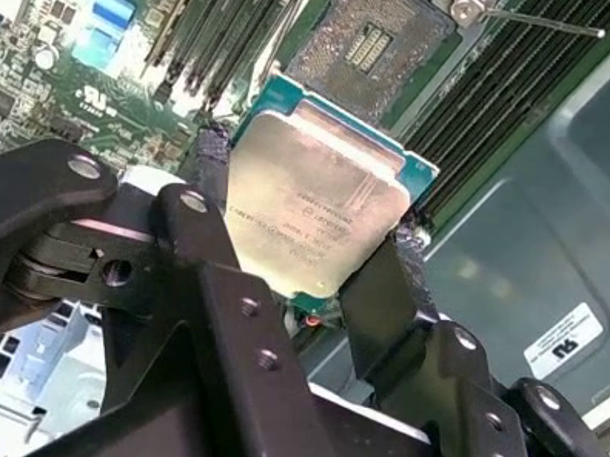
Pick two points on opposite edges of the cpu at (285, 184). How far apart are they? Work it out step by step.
Real size ≈ 4.2 cm
Edges: (231, 150), (378, 242)
Size in the image = √((378 - 231)² + (242 - 150)²) = 173 px
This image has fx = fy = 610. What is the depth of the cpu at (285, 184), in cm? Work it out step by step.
Depth = focal length · real size / size in the image = 610 · 4.2 / 173 = 14.8 cm
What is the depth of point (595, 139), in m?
0.256
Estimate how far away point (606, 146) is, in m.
0.249
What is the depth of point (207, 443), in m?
0.070
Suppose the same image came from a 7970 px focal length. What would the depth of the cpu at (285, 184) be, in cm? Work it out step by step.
Depth = focal length · real size / size in the image = 7970 · 4.2 / 173 = 193.5 cm
